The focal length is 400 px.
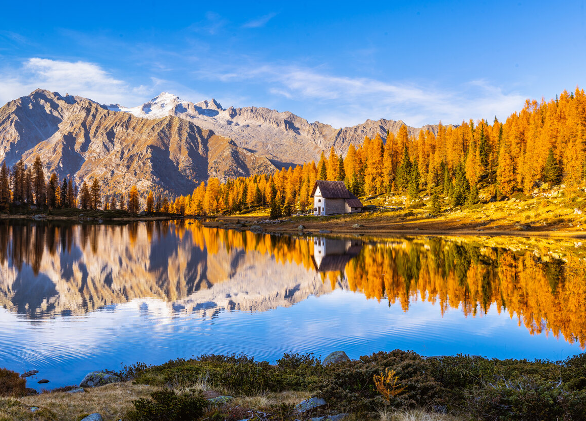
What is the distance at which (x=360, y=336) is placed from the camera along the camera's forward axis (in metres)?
16.1

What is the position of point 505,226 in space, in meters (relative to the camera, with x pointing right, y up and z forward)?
(34.85, -2.71, 65.89)

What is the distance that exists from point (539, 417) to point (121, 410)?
7.83 meters

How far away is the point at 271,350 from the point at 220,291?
13093 mm

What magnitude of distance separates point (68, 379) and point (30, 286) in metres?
17.5

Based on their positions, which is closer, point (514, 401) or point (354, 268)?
point (514, 401)

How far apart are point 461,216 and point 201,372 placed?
76.1 m

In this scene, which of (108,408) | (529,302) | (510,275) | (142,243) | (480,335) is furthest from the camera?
(142,243)

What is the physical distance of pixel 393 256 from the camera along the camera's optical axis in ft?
130

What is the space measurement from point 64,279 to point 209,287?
10903mm

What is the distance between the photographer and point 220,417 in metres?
7.32

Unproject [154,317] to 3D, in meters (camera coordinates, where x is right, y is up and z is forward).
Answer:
(-6.71, -5.20, 19.37)

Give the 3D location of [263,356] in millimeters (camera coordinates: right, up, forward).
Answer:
(-1018, -5064, 13927)

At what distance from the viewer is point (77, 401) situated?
8.73 metres

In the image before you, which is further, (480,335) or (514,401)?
(480,335)

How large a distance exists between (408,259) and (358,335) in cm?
2170

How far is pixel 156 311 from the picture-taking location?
2084 centimetres

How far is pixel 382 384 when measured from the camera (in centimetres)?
832

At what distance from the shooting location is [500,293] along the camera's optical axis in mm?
22326

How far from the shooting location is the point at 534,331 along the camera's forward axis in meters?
16.2

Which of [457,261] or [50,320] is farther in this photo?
[457,261]

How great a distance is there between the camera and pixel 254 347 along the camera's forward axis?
49.2 feet

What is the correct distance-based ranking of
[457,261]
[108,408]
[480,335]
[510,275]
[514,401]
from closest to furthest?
[514,401], [108,408], [480,335], [510,275], [457,261]
